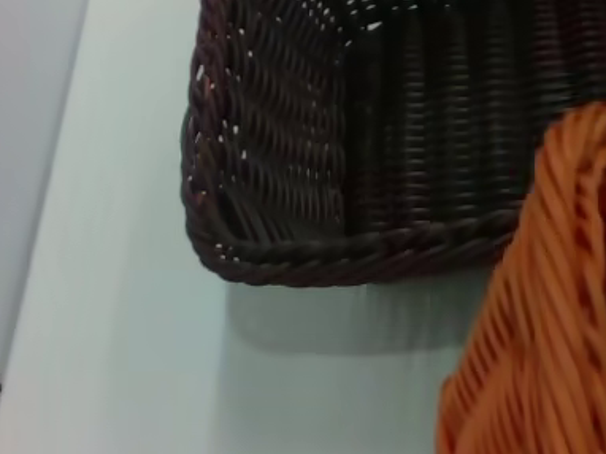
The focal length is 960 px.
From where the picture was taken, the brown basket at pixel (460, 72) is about 45.7 cm away.
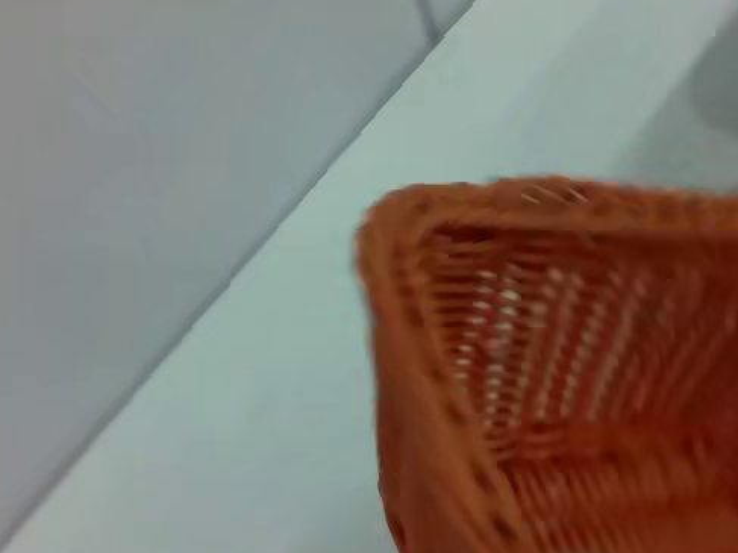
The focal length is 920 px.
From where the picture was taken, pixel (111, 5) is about 35.7 cm away.
